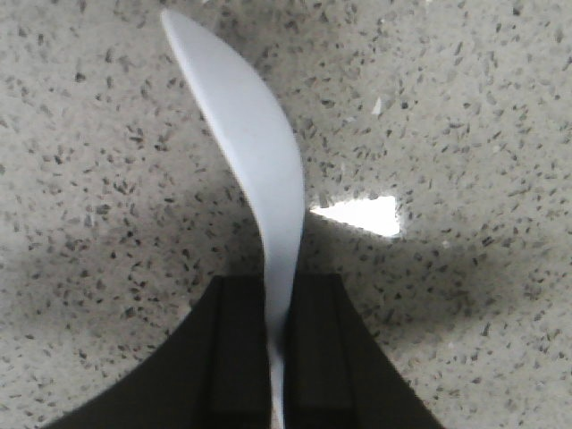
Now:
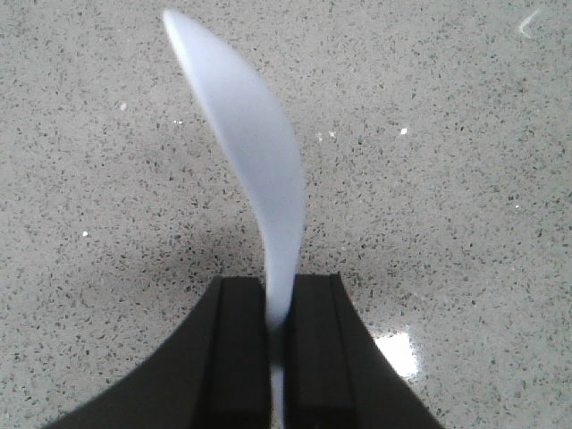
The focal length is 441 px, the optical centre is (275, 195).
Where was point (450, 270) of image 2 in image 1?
out of view
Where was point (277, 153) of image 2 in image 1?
moved
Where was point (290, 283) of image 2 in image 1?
moved
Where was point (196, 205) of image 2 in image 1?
[140, 139]
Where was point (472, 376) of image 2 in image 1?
out of view
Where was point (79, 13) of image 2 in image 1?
out of view
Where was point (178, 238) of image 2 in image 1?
[105, 209]
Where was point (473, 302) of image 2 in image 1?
out of view
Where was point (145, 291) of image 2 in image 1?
[43, 311]
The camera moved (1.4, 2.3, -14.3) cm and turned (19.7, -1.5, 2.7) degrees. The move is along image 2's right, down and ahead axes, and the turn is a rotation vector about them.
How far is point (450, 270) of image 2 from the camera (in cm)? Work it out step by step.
In image 1: out of view, so can't triangulate
Depth by eye ≈ 25.6 cm
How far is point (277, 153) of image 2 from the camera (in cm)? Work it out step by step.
In image 1: it moved, so can't triangulate
Depth by eye ≈ 9.7 cm
